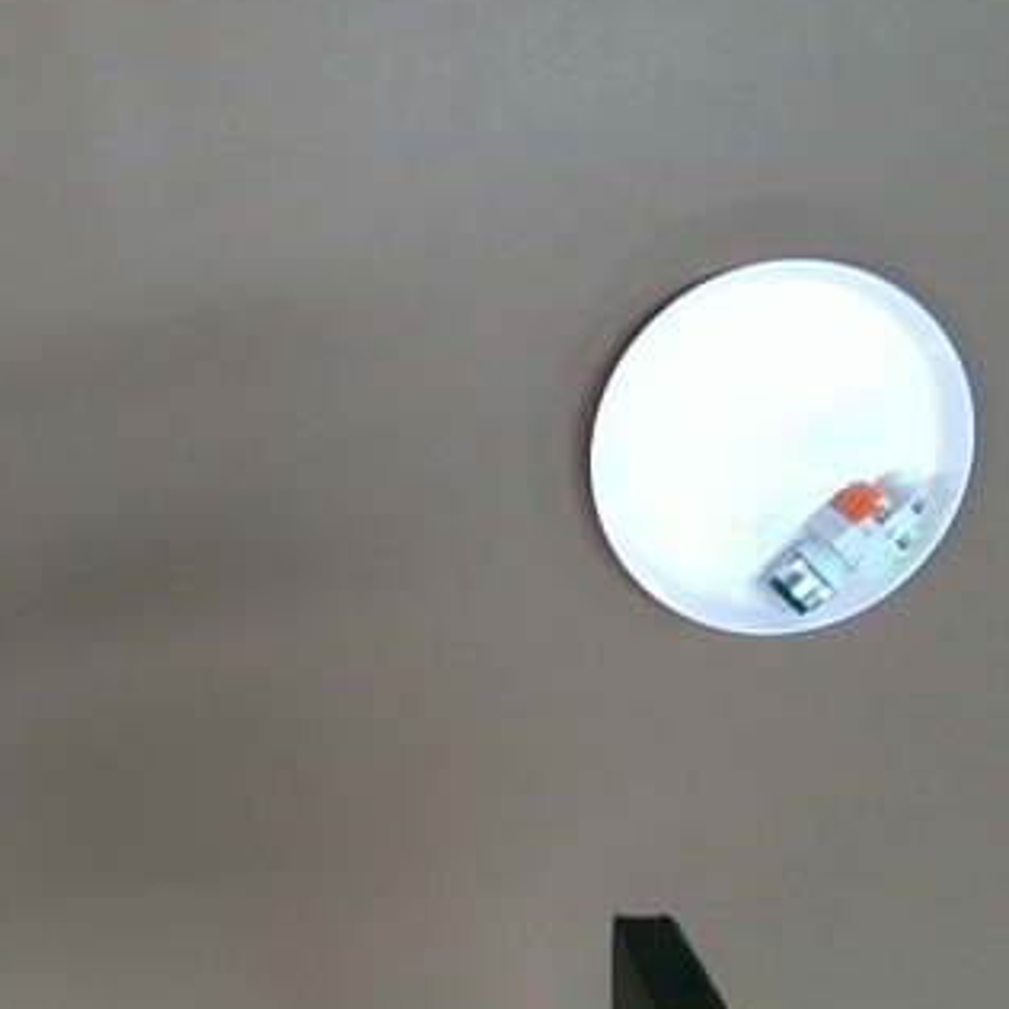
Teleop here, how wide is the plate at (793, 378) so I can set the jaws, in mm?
Roughly 186 mm.
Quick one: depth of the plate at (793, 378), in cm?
Roughly 60.0 cm.
